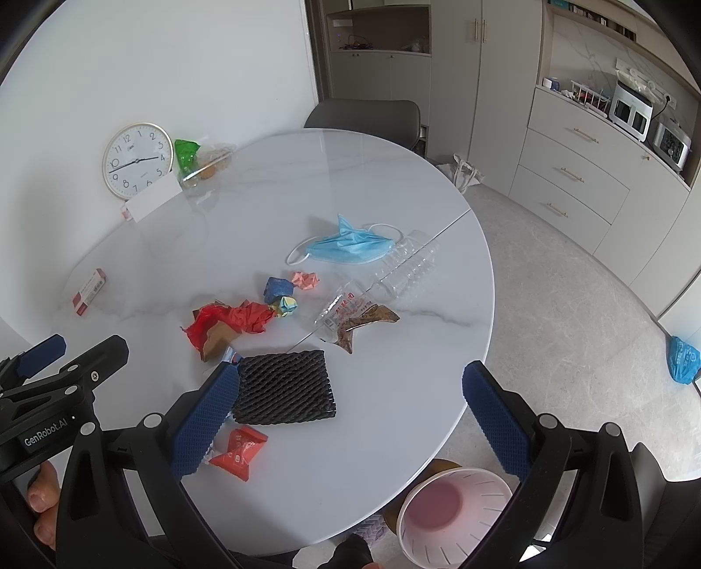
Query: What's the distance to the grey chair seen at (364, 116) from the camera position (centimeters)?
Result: Somewhere near 87.2 cm.
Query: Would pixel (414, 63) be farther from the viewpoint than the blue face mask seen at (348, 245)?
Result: Yes
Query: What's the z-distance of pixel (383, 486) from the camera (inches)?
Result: Roughly 10.2 in.
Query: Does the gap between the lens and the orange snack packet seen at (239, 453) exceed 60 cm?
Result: No
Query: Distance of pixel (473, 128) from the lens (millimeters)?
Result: I'd say 1543 mm.
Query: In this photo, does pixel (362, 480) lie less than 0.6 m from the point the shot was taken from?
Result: Yes
